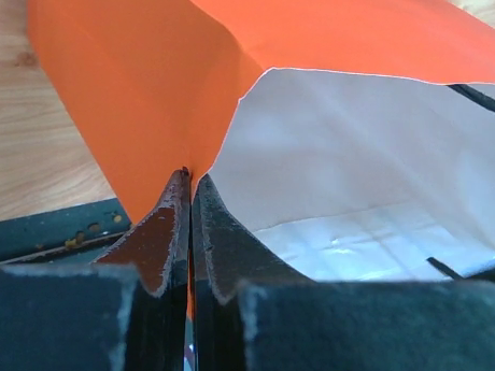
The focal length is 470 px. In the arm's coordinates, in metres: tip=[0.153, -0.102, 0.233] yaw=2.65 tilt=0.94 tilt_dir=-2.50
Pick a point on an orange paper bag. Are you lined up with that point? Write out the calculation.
Orange paper bag: at (249, 56)
Spot straight below the gripper: (145, 164)
Gap right in the picture ≈ -0.001 m
Gap up in the picture ≈ 0.037 m
Picture right, in the arm's axes = (cos(yaw), sin(yaw)) = (cos(2.65), sin(2.65)) = (-0.882, 0.472)
Picture up, in the arm's axes = (-sin(yaw), cos(yaw)) = (-0.472, -0.882)
Move = gap right * picture right + gap up * picture up = -0.001 * (-0.882, 0.472) + 0.037 * (-0.472, -0.882) = (-0.017, -0.033) m
Target = tip + move = (0.153, -0.102) + (-0.017, -0.033) = (0.136, -0.135) m
Length of the move = sqrt((-0.017)^2 + (-0.033)^2) = 0.037 m
Lined up (within 0.02 m)? 0.037 >= 0.02, so no
